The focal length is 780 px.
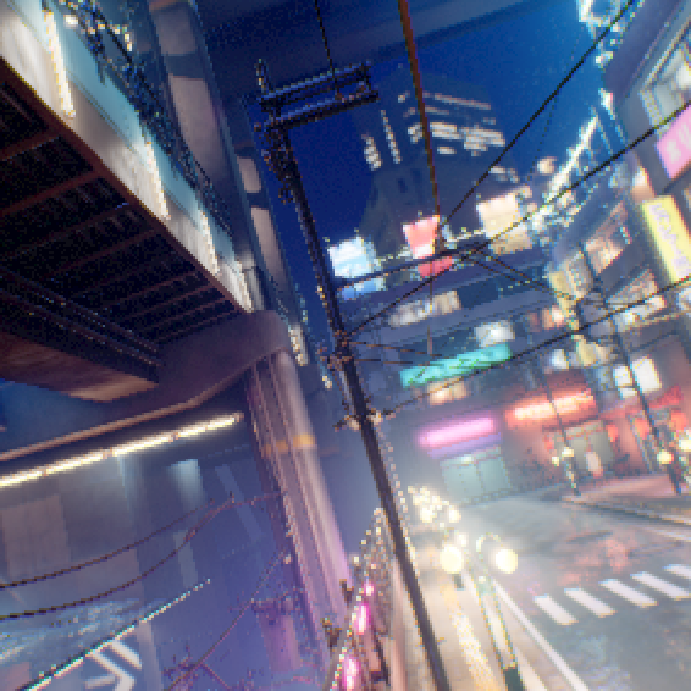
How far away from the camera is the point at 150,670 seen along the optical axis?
33.9 m

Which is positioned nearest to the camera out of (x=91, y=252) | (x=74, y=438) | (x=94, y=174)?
(x=94, y=174)

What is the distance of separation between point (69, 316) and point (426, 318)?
4162 cm

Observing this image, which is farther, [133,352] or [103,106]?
[133,352]

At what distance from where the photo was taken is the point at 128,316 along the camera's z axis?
2120 cm

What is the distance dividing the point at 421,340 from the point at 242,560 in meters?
24.0

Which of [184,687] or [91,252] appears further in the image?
[184,687]

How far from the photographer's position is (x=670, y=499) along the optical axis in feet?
98.4

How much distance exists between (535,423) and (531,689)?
46025mm

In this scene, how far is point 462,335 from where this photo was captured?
58558 mm

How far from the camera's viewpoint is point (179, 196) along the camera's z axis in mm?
18380

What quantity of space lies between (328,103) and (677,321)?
2338cm

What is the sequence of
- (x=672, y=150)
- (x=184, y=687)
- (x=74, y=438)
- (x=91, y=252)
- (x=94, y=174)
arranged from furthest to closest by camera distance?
(x=74, y=438) > (x=672, y=150) > (x=184, y=687) > (x=91, y=252) > (x=94, y=174)

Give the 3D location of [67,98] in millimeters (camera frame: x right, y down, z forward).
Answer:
(-4139, -3652, 10761)

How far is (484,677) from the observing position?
13.2m

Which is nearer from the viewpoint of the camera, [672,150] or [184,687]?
[184,687]

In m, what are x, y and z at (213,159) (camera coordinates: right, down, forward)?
(-4.82, -6.66, 26.82)

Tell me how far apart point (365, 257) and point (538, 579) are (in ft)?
134

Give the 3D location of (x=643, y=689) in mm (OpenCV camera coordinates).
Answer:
(3899, 4598, 11824)

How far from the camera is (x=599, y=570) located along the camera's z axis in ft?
69.5

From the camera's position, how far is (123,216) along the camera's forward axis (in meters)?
15.6

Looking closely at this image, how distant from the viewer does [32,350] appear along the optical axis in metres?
16.8

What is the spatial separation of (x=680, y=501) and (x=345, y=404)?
2203cm
